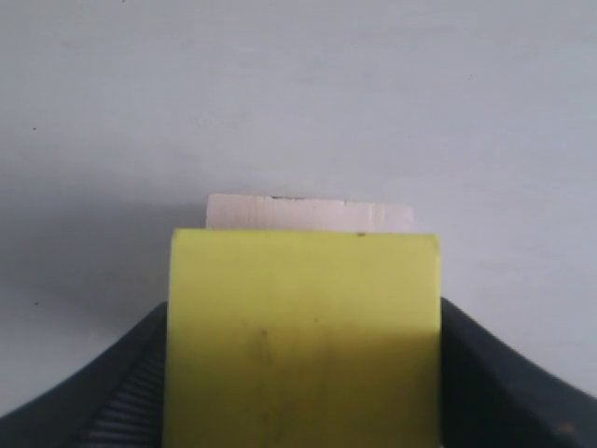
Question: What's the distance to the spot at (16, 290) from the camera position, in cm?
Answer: 26

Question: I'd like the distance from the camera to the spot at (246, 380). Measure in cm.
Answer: 9

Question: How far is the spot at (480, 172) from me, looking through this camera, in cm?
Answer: 25

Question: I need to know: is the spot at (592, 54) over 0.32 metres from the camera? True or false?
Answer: false

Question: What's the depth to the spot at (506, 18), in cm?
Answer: 26

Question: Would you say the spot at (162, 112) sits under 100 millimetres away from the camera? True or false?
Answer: false

